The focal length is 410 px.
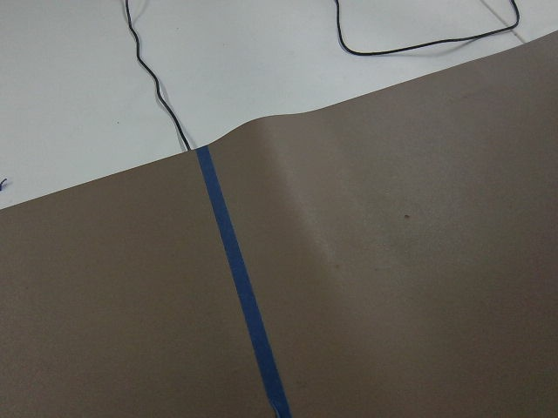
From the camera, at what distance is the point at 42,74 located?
55.4 centimetres

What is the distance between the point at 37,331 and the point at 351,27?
0.502 meters

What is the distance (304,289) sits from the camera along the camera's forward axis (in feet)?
0.861

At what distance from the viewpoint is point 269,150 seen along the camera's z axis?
0.318m

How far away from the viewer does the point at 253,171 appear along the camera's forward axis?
1.020 ft

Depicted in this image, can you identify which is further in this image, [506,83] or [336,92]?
[336,92]

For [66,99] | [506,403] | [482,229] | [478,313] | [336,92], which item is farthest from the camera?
[66,99]

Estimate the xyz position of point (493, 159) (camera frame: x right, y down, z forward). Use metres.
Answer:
(0.158, -0.038, 0.298)

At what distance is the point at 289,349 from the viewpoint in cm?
24.5

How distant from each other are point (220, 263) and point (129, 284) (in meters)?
0.064

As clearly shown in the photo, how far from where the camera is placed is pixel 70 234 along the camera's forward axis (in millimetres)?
302

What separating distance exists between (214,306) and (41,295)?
0.406 ft

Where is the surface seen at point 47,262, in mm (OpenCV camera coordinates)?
(-167, 37, 292)

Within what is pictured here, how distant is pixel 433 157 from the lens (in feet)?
0.999

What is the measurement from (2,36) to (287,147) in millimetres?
552

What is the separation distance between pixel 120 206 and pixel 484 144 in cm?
27.9

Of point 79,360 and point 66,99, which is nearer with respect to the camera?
point 79,360

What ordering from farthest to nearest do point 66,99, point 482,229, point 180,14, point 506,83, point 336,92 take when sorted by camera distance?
point 180,14 → point 66,99 → point 336,92 → point 506,83 → point 482,229

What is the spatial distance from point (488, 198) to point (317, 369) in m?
0.166

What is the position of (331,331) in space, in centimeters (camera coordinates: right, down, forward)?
(3.2, 7.3, 24.8)

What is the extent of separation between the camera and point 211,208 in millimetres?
300

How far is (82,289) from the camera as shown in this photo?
0.280 m

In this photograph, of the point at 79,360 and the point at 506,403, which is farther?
the point at 79,360
